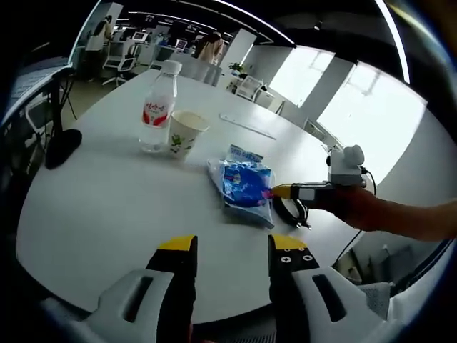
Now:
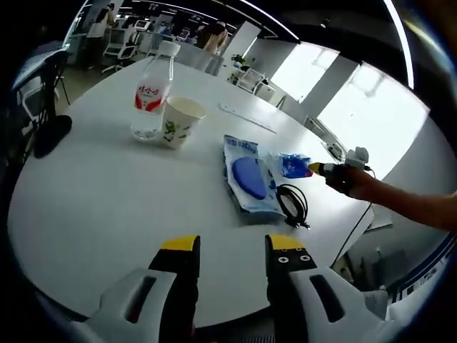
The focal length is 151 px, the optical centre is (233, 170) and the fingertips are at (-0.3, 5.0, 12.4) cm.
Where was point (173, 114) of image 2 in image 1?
[179, 128]
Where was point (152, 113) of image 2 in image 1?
[158, 127]
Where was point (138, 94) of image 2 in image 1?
[146, 110]
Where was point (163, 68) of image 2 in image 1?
[167, 86]
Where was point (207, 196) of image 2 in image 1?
[211, 202]
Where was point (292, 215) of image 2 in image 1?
[293, 216]
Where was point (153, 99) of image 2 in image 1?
[159, 115]
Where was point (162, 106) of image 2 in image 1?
[168, 121]
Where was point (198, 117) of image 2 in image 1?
[202, 130]
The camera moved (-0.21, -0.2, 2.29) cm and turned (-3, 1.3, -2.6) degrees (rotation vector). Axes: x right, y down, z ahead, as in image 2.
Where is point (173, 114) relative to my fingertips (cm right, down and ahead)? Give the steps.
Match in image 1: (179, 128)
Lens distortion: too large to triangulate
Depth by eye ≈ 21.0 cm
Right of the camera ≈ -9.2 cm
Down from the camera ≈ -8.7 cm
Offset = (right, down, depth) − fingertips = (-9.2, -8.7, 21.0) − (-0.3, 5.0, 12.4) = (-8.9, -13.7, 8.6) cm
Would the fingertips close on that exact spot? no
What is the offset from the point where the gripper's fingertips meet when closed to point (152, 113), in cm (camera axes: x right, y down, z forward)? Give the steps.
Match in image 1: (158, 127)
Lens distortion: too large to triangulate
Depth by eye ≈ 19.9 cm
Right of the camera ≈ -12.5 cm
Down from the camera ≈ -8.9 cm
Offset = (right, down, depth) − fingertips = (-12.5, -8.9, 19.9) − (-0.3, 5.0, 12.4) = (-12.2, -13.9, 7.5) cm
Would the fingertips close on that exact spot? no
